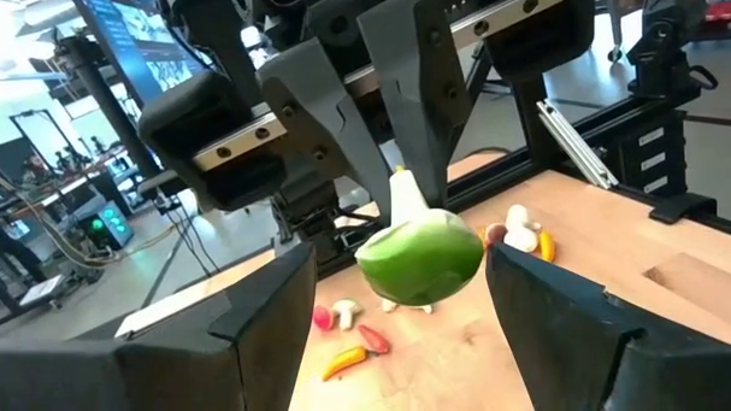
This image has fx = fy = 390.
Q: What is the current distance between the fingertips and the mushroom located at x=347, y=307?
A: 36.0 centimeters
